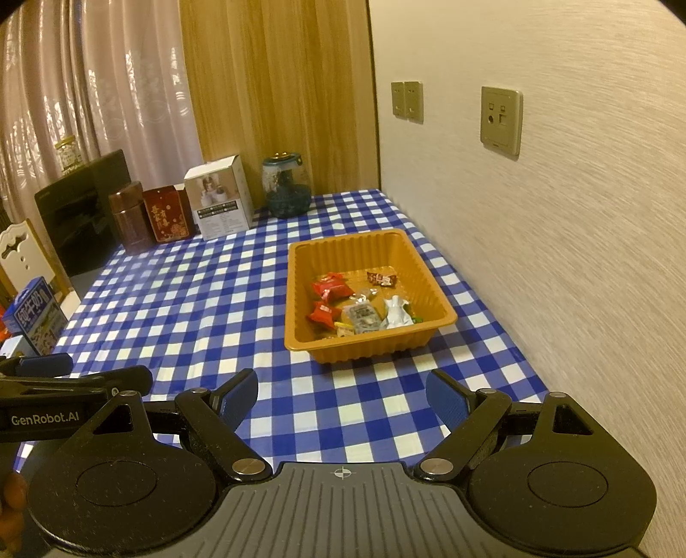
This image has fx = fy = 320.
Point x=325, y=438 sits 34 centimeters from the camera.
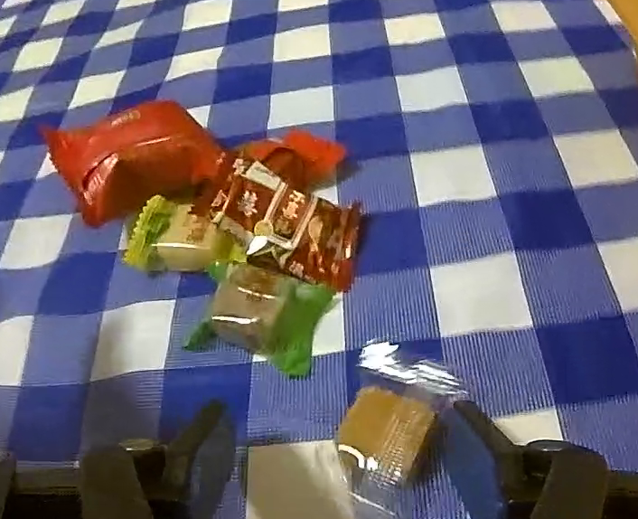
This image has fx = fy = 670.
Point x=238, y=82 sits 30 centimeters from the camera.
